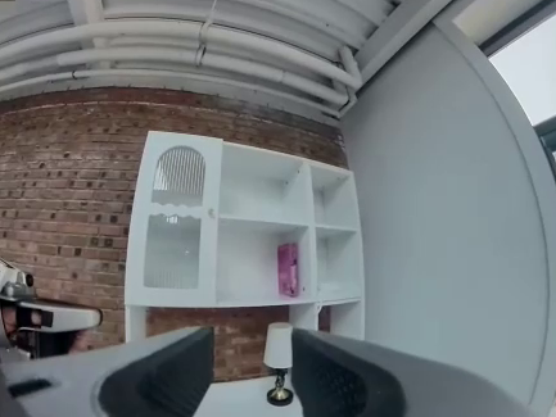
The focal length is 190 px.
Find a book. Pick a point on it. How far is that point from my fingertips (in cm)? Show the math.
Where the fingertips would meet: at (246, 327), depth ≈ 10.7 cm
Book: at (288, 271), depth ≈ 85.2 cm
Forward = object depth - fingertip depth = 85.2 - 10.7 = 74.5 cm
Right of the fingertips ≈ 13.9 cm
Down from the fingertips ≈ 10.2 cm
Distance = √(forward² + right² + down²) = √(74.5² + 13.9² + 10.2²) = 76.5 cm
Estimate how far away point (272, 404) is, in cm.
71.8
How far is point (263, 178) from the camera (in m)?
1.02
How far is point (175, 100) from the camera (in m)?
1.01
